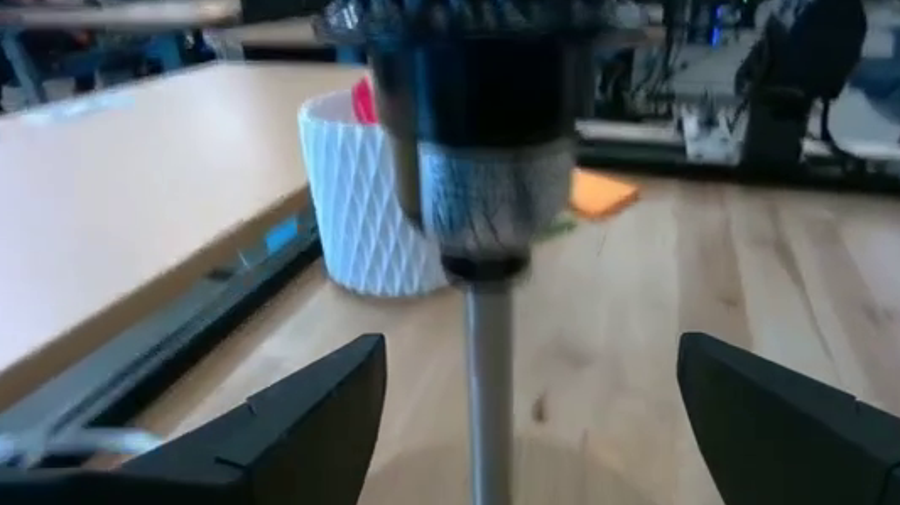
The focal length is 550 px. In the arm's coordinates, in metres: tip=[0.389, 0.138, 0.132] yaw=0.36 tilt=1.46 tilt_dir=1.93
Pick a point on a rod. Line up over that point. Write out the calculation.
Rod: at (487, 396)
Where the gripper would land: (540, 358)
Error right in the image ≈ -0.012 m
Error up in the image ≈ 0.012 m, after correcting for the viewing angle (in raw pixels, the point is below the landing spot)
Image right, in the arm's axes = (cos(yaw), sin(yaw)) = (cos(0.36), sin(0.36)) = (0.936, 0.352)
Image up, in the arm's axes = (-sin(yaw), cos(yaw)) = (-0.352, 0.936)
Move = error right × image right + error up × image up = -0.012 × (0.936, 0.352) + 0.012 × (-0.352, 0.936) = (-0.015, 0.007) m
New position = tip + move = (0.389, 0.138) + (-0.015, 0.007) = (0.374, 0.145) m
Length of the move = √((-0.015)² + 0.007²) = 0.017 m
Lined up before moving (within 0.02 m)? 0.017 < 0.02, so yes
